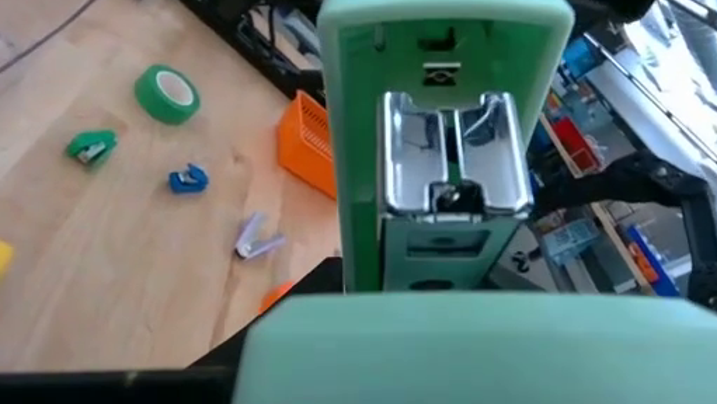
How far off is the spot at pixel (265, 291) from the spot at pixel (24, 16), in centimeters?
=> I'd say 33.3 cm.
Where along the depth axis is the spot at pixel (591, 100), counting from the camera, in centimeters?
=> The spot at pixel (591, 100) sits about 447.5 cm away.
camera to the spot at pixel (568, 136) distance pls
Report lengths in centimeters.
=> Looks like 413.4 cm.
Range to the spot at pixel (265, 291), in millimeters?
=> The depth is 456 mm.
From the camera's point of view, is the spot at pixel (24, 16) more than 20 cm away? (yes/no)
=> yes
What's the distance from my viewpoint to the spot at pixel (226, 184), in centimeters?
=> It's about 49.6 cm away.
